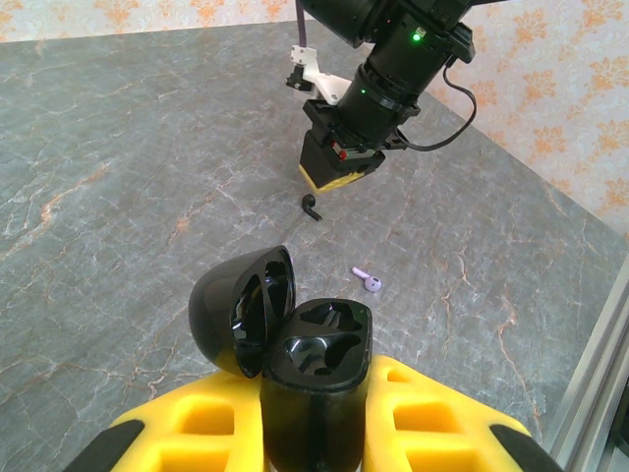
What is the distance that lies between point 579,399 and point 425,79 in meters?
0.342

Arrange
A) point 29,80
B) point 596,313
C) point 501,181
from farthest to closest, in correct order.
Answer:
point 501,181 > point 596,313 > point 29,80

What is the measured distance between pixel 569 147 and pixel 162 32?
0.685 meters

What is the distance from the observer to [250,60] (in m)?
0.608

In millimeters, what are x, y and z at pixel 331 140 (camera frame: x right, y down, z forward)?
(20, -87, 348)

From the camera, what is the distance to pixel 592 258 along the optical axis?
538mm

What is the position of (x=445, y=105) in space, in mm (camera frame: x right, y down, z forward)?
(252, -243, 712)

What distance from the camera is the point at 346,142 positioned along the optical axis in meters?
0.340

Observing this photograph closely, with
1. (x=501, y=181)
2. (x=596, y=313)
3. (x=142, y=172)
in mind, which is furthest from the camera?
(x=501, y=181)

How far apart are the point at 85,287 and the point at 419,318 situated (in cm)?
29.9

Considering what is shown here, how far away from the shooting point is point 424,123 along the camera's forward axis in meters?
0.643

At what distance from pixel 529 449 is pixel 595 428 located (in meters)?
0.416

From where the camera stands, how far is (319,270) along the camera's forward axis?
1.256ft

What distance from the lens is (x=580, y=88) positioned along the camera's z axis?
609mm

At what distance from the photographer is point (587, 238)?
0.567 metres

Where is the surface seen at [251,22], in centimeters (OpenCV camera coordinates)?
(-10.6, -38.8, 69.3)

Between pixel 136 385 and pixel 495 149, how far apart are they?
25.20 inches

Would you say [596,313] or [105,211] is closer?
[105,211]

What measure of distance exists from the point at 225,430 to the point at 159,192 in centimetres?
35.3

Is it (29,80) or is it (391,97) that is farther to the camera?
(29,80)

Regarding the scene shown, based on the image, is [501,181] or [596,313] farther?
[501,181]

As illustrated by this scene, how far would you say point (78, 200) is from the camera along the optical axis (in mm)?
353

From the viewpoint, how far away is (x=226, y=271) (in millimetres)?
78
